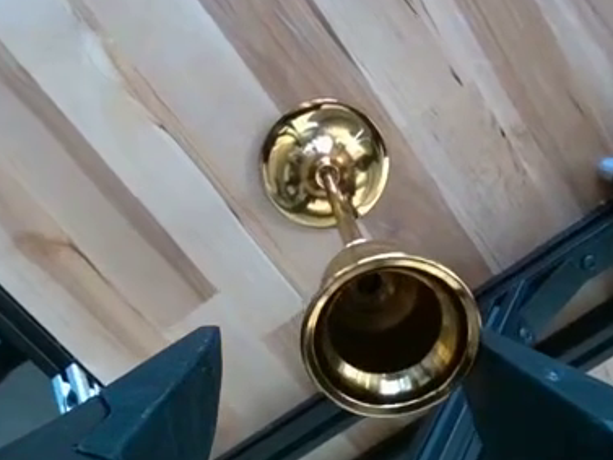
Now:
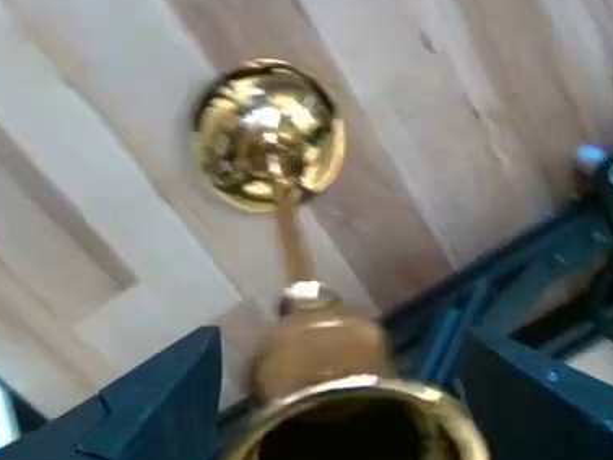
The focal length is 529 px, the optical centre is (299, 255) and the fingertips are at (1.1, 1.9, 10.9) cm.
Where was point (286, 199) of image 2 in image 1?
[343, 213]
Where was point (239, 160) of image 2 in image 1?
[301, 183]
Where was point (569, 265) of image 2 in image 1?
[601, 265]
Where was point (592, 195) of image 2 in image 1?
out of view
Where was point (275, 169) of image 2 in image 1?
[332, 188]
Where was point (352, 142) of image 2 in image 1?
[395, 164]
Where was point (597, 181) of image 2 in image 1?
out of view
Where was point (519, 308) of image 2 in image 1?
[558, 305]
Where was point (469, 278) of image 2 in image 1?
[507, 280]
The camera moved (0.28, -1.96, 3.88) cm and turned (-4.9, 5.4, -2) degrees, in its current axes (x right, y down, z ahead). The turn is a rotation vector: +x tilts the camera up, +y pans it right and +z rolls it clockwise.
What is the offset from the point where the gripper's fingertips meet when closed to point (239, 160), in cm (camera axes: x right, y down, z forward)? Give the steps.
Same point in image 1: (301, 183)
Lens distortion: small
With the camera's turn undone = (301, 183) rotated by (4.9, -5.4, 2) degrees = (254, 135)
Shift in y = 135 - 160 = -25 px
Pixels from centre = 135 - 255 = -120 px
Depth = (focal length · move down - pixels from centre · move ahead) / shift = (529 · (-1.96) - (-120) · 3.88) / (-25) = (-1036.84 - (-465.6)) / (-25) = -571.24 / (-25) = 22.8 cm
Right of the camera = (x - centre x) · depth / focal length = (239 - 299) · 22.8 / 529 = -2.6 cm
Down from the camera = (y - centre y) · depth / focal length = (160 - 255) · 22.8 / 529 = -4.1 cm
From the fingertips = (right, down, depth) - fingertips = (-2.6, -4.1, 22.8) - (1.1, 1.9, 10.9) = (-3.7, -6.0, 11.9) cm
If I closed now, would that point be between the fingertips? no
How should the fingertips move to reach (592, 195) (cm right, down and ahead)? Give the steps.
Same point in image 1: out of view, so can't triangulate
Depth by eye ≈ 25.4 cm
Right of the camera = (x - centre x) · depth / focal length = (592 - 299) · 25.4 / 529 = 14.1 cm
Down from the camera = (y - centre y) · depth / focal length = (195 - 255) · 25.4 / 529 = -2.9 cm
From the fingertips = (right, down, depth) - fingertips = (14.1, -2.9, 25.4) - (1.1, 1.9, 10.9) = (13.0, -4.8, 14.5) cm
If I closed now, would that point be between the fingertips? no
